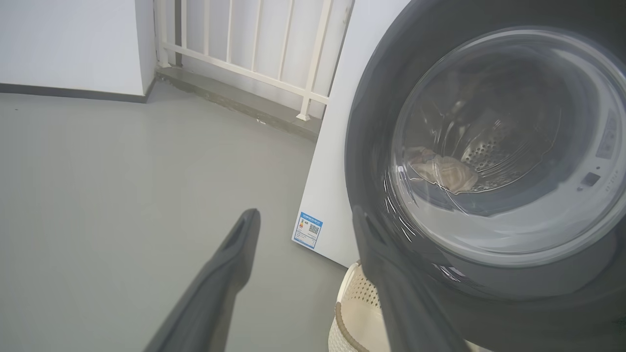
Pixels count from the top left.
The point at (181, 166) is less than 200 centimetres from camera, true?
Yes.
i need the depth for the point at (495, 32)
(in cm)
Around 33 centimetres.
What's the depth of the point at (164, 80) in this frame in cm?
153 centimetres or so.
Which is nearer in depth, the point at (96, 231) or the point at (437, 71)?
Going with the point at (437, 71).
